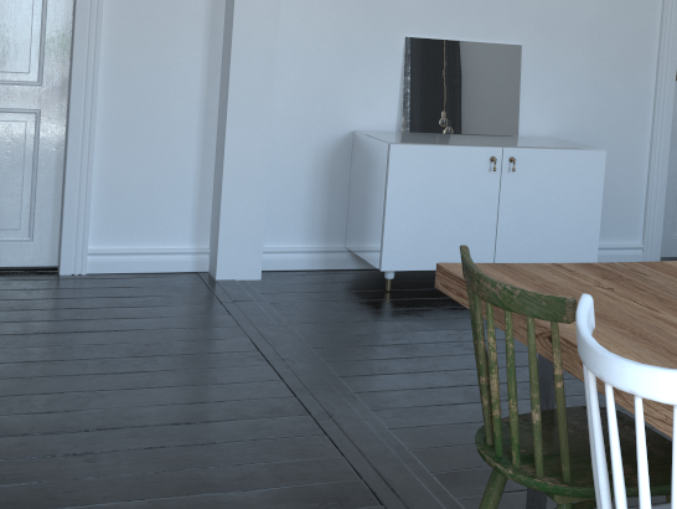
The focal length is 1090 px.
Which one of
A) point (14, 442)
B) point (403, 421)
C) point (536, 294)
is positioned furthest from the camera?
point (403, 421)

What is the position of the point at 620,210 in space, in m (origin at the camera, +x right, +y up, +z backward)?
(1.65, 0.25, -6.32)

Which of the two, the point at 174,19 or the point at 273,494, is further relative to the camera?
the point at 174,19

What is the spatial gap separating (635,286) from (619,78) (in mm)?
3757

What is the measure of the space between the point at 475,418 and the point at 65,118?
103 inches

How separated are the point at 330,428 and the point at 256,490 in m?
0.52

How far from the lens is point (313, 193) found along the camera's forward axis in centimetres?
571

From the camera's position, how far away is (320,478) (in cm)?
326

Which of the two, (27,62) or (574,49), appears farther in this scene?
(574,49)

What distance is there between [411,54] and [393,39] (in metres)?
0.12

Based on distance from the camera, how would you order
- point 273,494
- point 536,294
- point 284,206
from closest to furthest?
point 536,294, point 273,494, point 284,206

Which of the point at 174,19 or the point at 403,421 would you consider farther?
the point at 174,19

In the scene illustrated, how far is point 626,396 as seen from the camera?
6.38 ft

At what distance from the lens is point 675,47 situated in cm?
617

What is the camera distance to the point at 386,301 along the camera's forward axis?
526cm

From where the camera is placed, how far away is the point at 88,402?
12.3 feet

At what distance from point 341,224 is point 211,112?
91 cm

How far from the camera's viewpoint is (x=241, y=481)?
127 inches

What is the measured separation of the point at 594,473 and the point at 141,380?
236 cm

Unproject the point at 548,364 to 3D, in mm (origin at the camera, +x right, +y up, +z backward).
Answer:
(518, -268, -2729)

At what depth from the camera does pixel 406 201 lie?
17.3 feet

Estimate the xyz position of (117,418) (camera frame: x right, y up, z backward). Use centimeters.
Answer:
(-69, -50, -363)

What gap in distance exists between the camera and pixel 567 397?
4.04 metres
